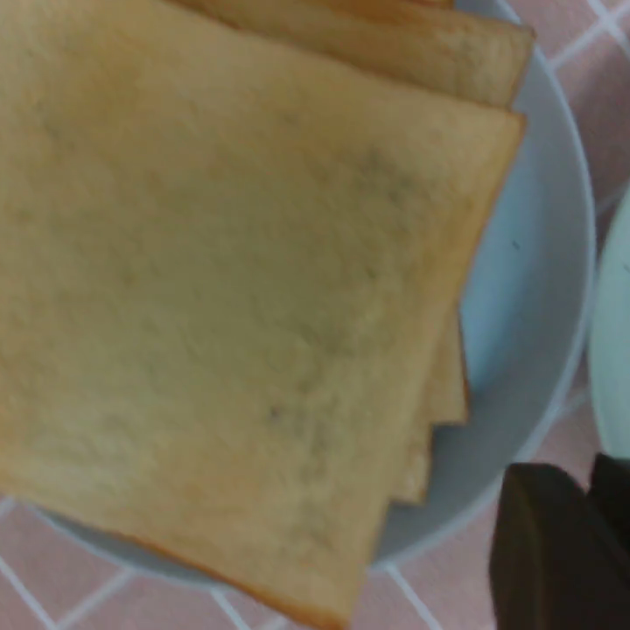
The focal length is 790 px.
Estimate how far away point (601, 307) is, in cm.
22.2
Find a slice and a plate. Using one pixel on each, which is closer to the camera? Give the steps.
Slice: at (213, 198), depth: about 19.5 cm
Plate: at (533, 265), depth: about 22.5 cm
Comparison: 19.5 < 22.5
Closer to the camera: slice
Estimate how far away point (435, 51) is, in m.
0.189
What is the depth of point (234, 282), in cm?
19.7
